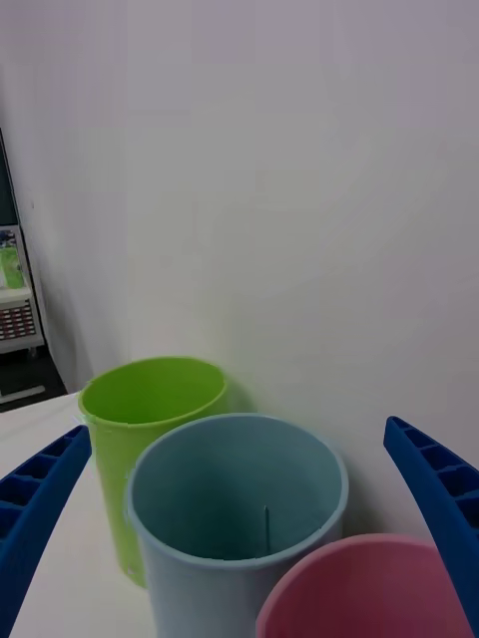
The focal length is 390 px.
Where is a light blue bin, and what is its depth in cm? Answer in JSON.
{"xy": [212, 521], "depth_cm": 39.5}
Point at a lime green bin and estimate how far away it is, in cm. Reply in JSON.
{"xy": [124, 413], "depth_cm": 49.6}
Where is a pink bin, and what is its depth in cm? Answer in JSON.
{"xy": [371, 585], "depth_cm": 23.2}
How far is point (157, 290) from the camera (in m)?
0.654
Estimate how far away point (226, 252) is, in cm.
43.9
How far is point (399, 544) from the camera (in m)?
0.226
